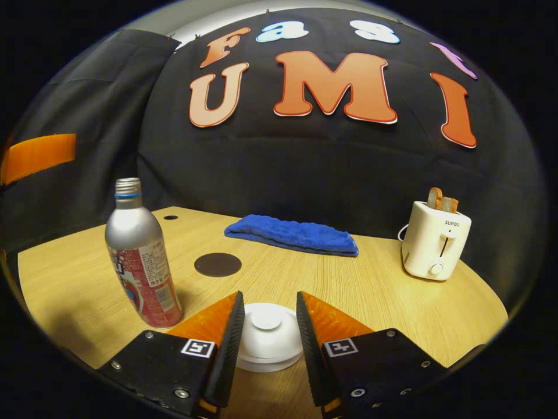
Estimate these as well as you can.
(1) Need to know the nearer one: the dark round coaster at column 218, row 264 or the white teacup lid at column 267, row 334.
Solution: the white teacup lid
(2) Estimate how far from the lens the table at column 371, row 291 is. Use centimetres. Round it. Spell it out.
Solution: twenty-seven centimetres
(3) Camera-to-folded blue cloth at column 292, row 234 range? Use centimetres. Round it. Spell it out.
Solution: forty-eight centimetres
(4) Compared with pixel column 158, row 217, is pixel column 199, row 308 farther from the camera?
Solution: no
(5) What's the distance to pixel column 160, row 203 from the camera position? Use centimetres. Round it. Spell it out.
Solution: eighty centimetres
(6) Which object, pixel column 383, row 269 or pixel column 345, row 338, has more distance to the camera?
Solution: pixel column 383, row 269
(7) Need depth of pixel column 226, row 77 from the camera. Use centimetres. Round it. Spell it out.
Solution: fifty-three centimetres
